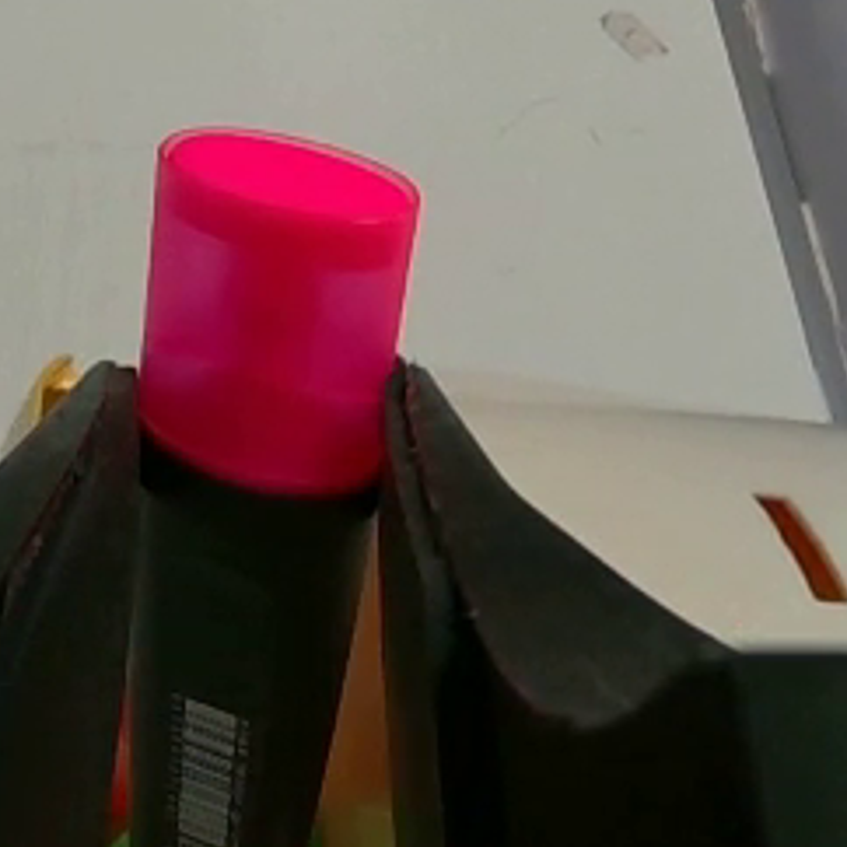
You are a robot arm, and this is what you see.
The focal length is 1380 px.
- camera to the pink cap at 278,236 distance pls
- The camera is 0.127 meters from the pink cap at 278,236.
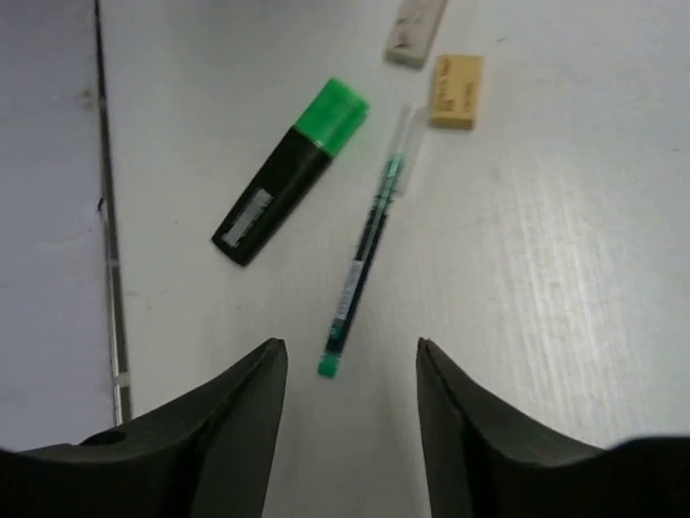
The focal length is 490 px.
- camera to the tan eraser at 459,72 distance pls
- The camera is 0.238 meters from the tan eraser at 459,72.
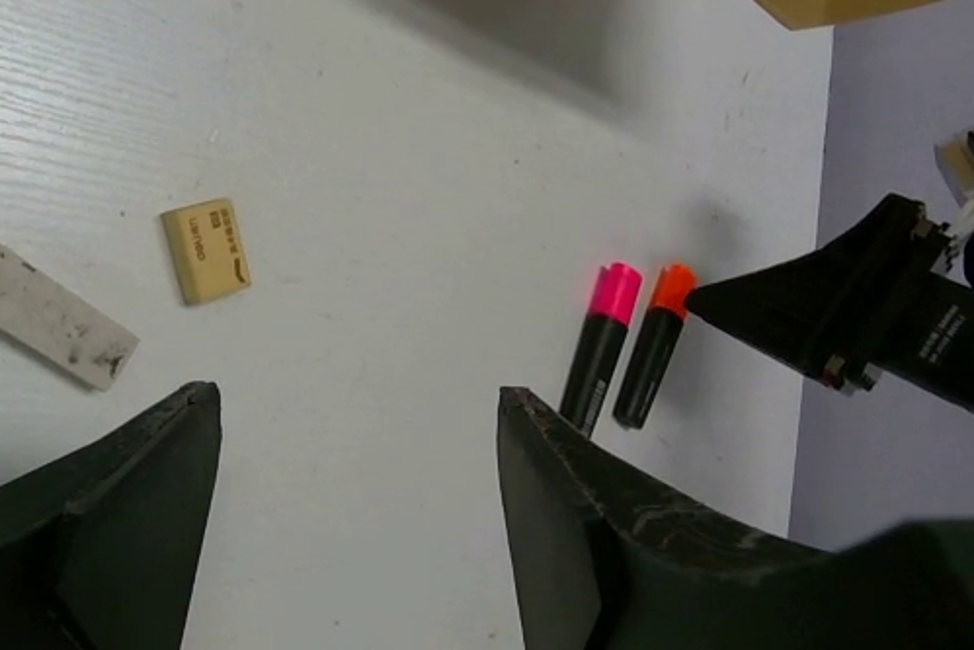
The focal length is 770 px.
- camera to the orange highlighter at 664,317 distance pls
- The camera is 0.467 meters from the orange highlighter at 664,317.
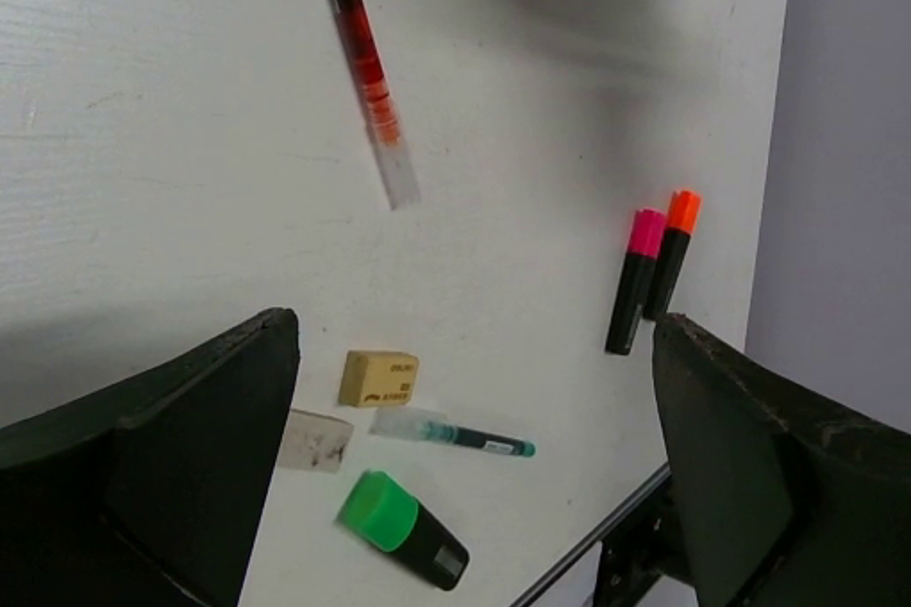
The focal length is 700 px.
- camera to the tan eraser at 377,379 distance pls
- The camera is 0.295 meters from the tan eraser at 377,379.
